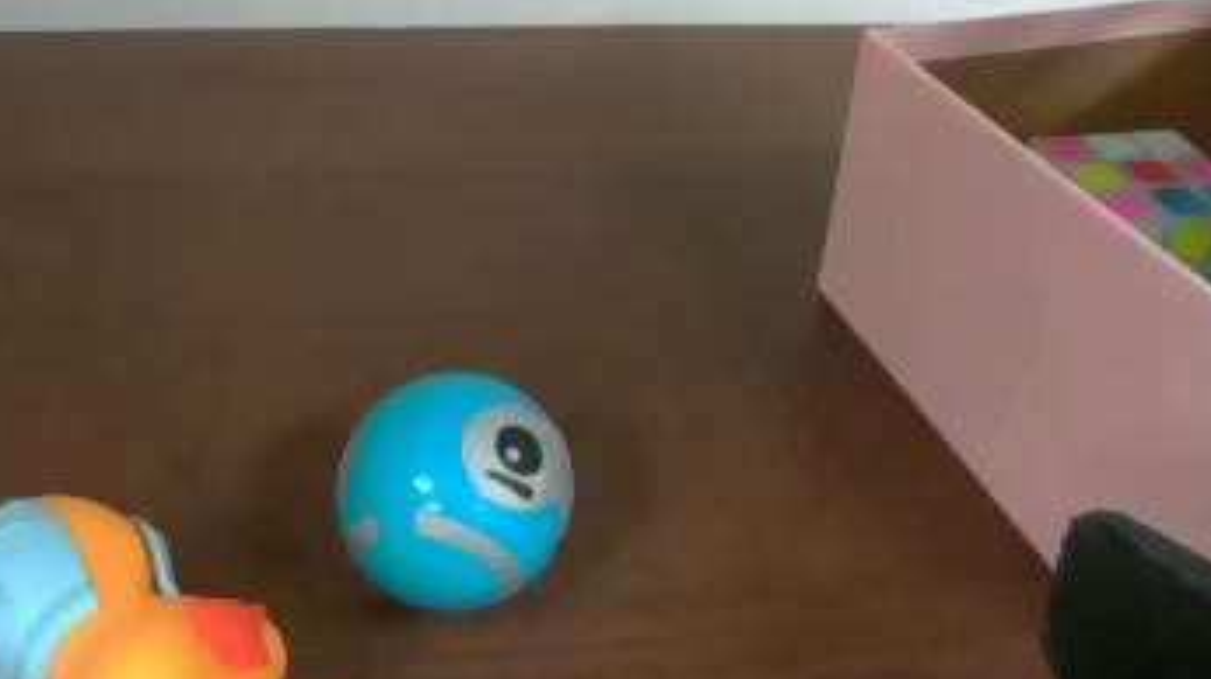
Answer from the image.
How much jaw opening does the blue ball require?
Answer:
Around 2.2 in
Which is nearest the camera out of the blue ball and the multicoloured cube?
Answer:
The blue ball
